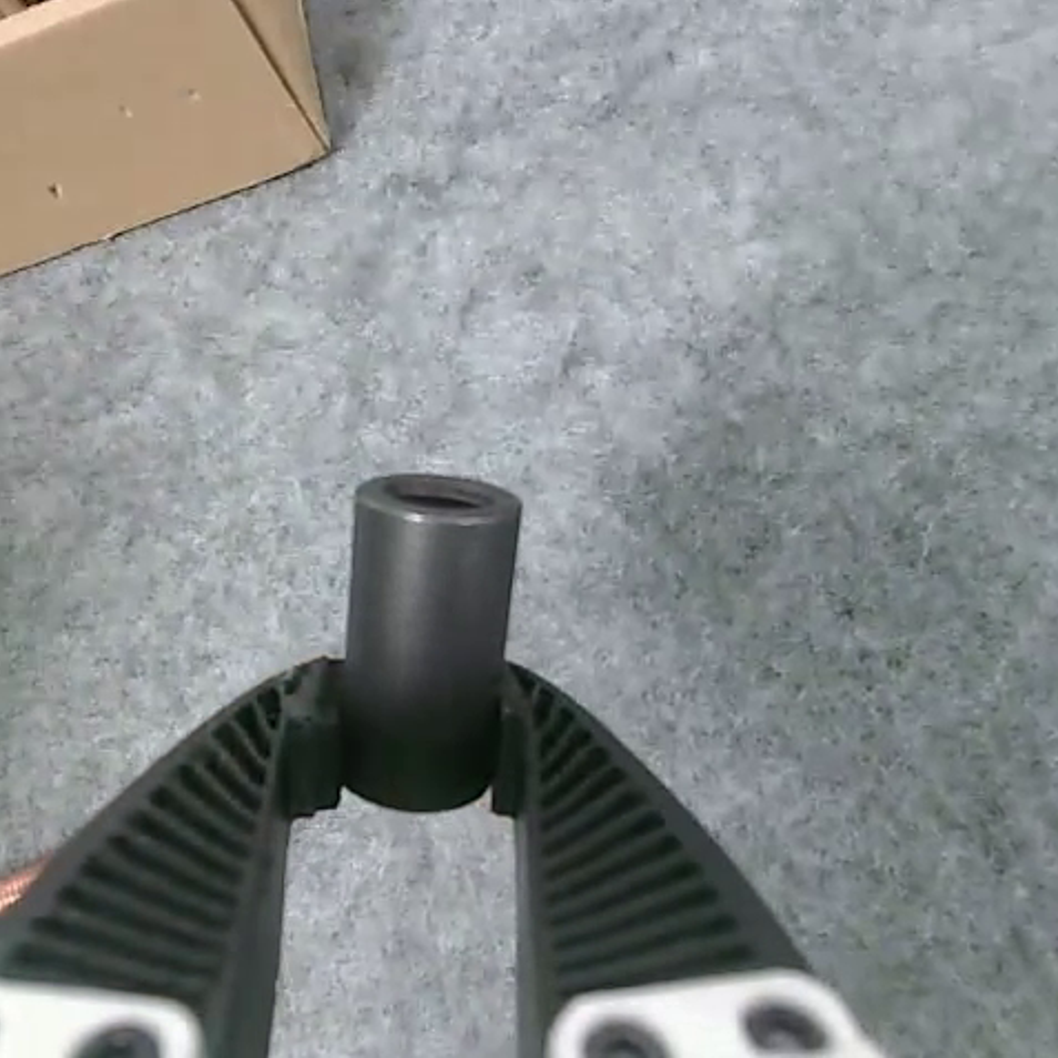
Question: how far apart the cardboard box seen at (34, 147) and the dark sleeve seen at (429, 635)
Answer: 7 in

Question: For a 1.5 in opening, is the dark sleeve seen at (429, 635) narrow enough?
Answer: yes

